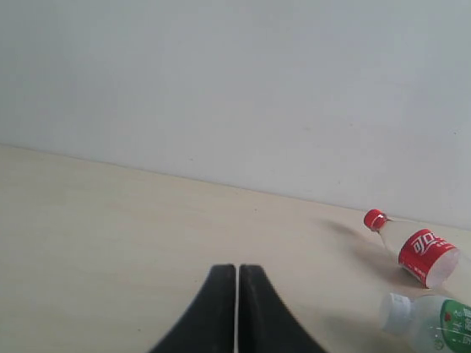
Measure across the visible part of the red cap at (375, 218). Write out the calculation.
Actual span ≈ 3.1 cm
Edges: (367, 227), (382, 212)
Apparent span = √((382 - 367)² + (227 - 212)²) = 21 px
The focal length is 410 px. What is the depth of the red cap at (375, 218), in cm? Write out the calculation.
Distance = focal length × actual span / apparent span = 410 × 3.1 / 21 = 60.5 cm
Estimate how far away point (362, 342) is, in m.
0.430
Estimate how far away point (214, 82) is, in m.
0.623
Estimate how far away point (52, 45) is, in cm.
59.3
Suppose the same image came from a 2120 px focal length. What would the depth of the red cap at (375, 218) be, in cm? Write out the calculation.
Distance = focal length × actual span / apparent span = 2120 × 3.1 / 21 = 313.0 cm
